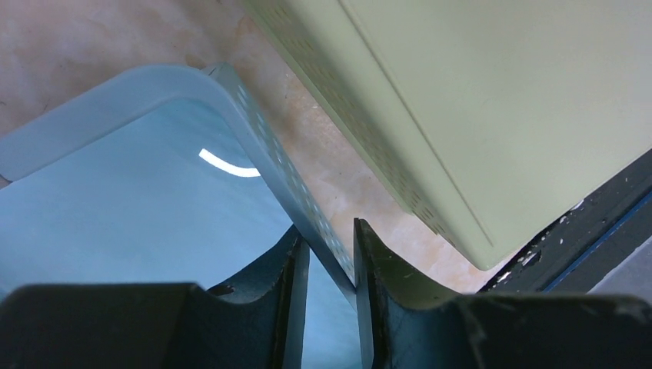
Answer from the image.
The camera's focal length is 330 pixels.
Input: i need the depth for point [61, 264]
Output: 20.0 centimetres.
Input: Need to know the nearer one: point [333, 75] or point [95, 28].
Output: Point [333, 75].
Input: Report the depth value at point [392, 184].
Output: 23.1 centimetres.
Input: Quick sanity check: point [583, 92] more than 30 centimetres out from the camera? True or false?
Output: False.
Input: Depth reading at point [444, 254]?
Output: 28.4 centimetres.
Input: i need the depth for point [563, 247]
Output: 31.9 centimetres.
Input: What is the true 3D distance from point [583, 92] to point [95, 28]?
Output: 22.5 centimetres.
